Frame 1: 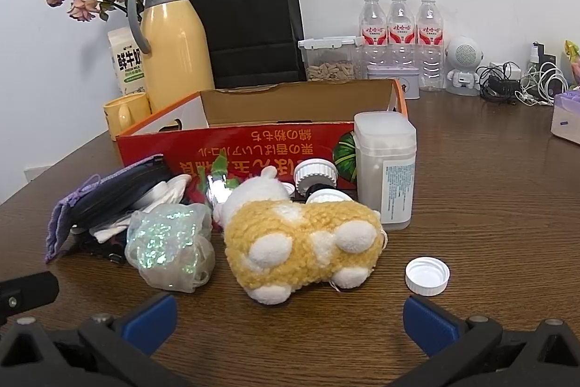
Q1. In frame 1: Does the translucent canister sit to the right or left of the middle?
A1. Right

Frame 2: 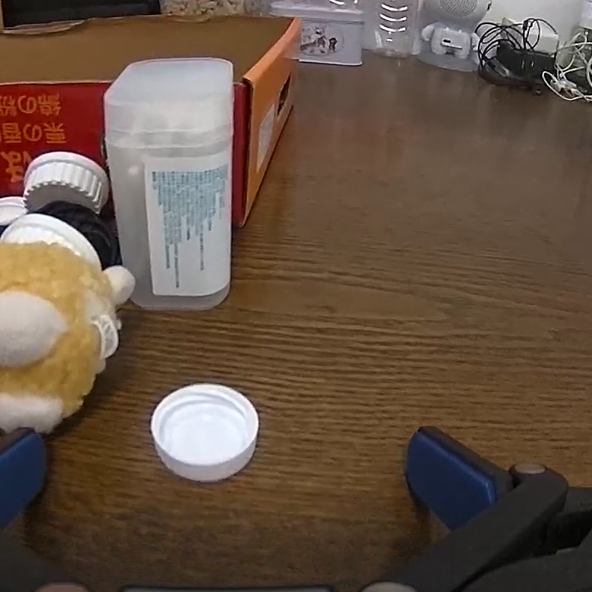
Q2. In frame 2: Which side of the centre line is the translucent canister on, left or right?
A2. Left

